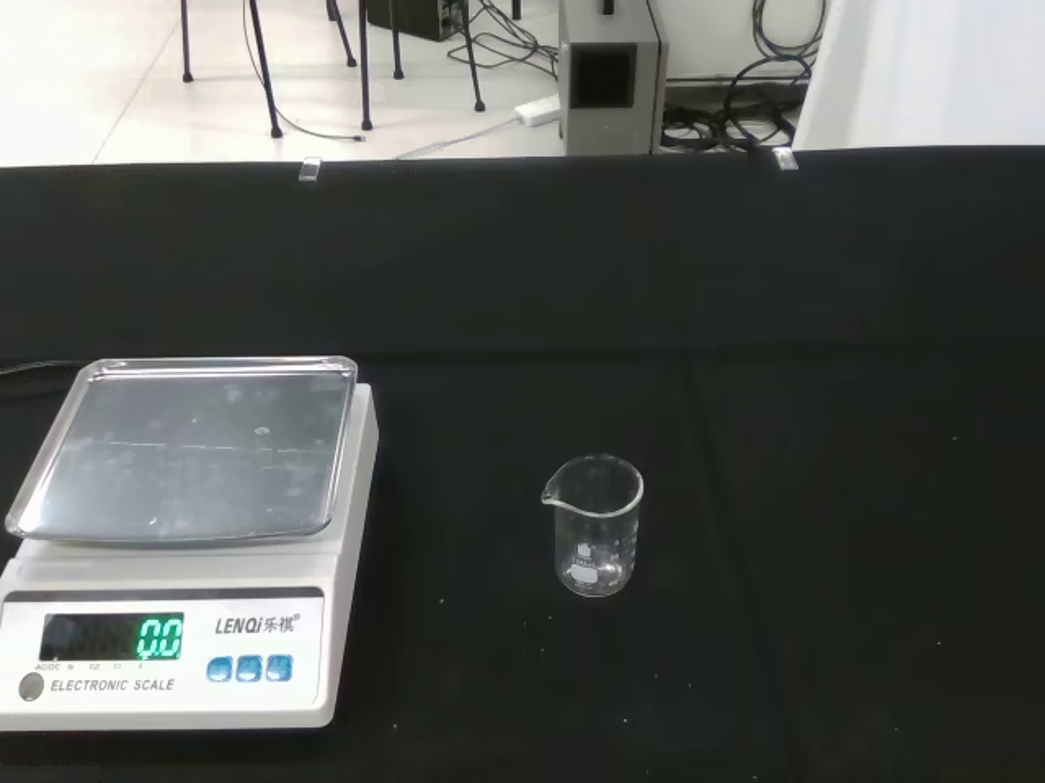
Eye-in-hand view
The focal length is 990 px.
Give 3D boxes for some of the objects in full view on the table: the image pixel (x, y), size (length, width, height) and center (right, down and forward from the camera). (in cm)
1. glass beaker: [595, 499]; [5.7, 5.1, 7.4]; [4.2, 8.5, 61.2] cm

